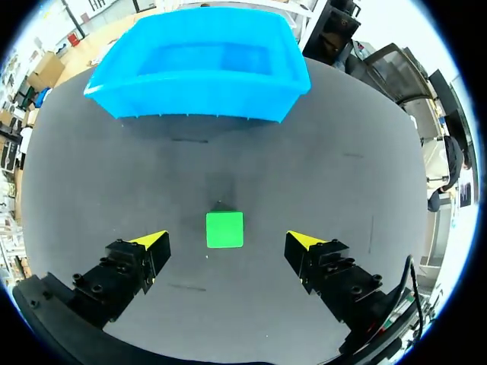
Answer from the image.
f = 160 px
A grasp on the green cube requires a jaw opening of about 0.028 meters.
As far as I can tell, the blue plastic box is 0.181 meters from the camera.
From where the picture was taken, the green cube is about 0.121 meters away.
